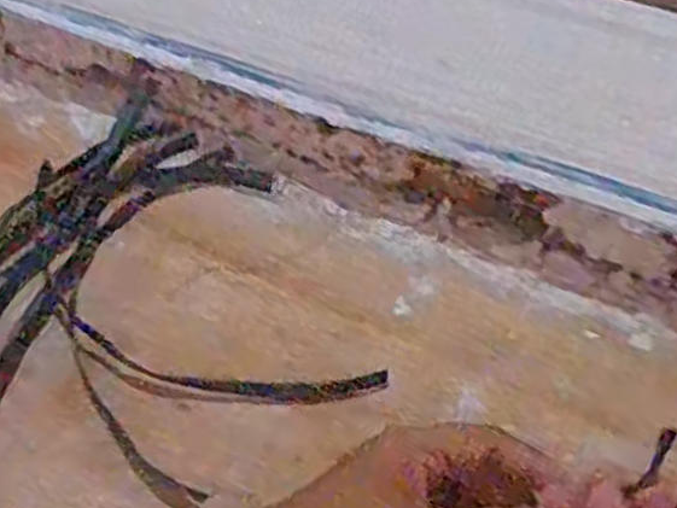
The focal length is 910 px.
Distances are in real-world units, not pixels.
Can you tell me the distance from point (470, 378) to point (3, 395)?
0.248 metres

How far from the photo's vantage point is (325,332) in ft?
1.691

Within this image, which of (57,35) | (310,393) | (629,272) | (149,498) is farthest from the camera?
(57,35)

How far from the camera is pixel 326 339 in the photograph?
51.3 cm

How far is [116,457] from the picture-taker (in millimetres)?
452

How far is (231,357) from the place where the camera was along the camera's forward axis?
1.655 feet

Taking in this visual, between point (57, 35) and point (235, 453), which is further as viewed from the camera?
point (57, 35)

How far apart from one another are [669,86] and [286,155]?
0.774 feet

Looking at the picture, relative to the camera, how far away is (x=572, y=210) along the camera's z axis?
548 millimetres

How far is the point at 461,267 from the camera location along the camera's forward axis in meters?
0.554

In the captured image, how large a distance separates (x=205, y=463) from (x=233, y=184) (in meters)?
0.189

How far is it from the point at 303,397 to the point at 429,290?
0.105 metres

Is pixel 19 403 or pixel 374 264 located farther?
pixel 374 264

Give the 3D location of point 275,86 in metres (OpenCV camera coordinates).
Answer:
(-0.039, -0.103, 0.562)

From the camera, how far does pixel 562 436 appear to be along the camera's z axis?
476mm

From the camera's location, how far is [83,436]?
0.455m

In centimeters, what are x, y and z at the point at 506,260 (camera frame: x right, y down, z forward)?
(10.0, 0.4, 55.8)

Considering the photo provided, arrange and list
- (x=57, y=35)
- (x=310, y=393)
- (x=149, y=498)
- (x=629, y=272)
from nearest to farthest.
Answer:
(x=149, y=498), (x=310, y=393), (x=629, y=272), (x=57, y=35)

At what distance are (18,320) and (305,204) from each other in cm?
18.6

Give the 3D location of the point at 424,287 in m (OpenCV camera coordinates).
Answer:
(0.050, 0.020, 0.541)

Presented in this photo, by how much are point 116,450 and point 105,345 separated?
6.8 cm

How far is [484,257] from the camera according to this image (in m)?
0.559

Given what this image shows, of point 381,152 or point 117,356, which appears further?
point 381,152
